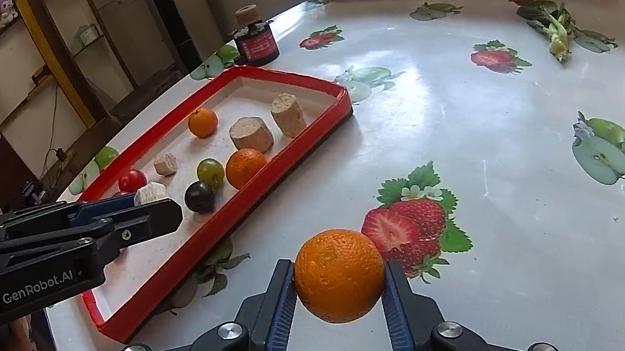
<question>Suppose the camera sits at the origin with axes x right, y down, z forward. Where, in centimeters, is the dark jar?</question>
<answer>[-11.7, -20.8, 42.9]</answer>
